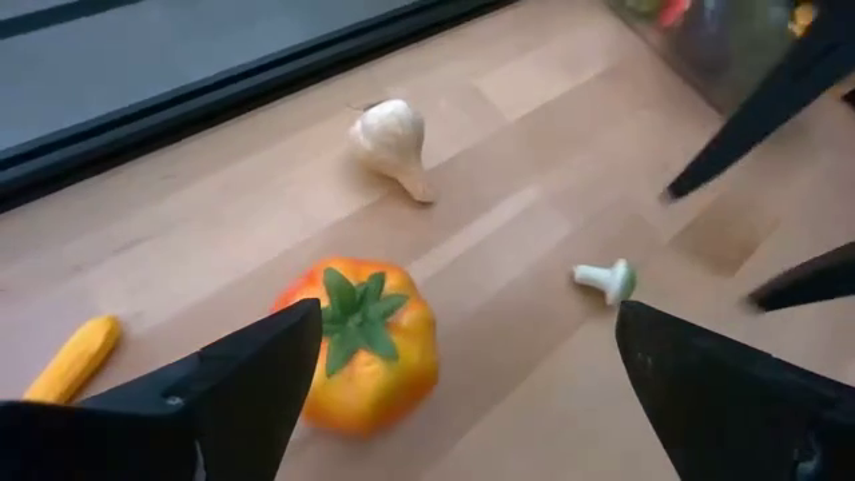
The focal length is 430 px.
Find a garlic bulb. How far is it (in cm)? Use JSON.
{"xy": [388, 132], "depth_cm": 24.6}
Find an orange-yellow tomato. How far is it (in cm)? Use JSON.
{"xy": [381, 381], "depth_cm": 17.3}
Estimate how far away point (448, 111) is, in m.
0.31
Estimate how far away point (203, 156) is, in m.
0.26
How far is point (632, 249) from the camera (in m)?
0.30
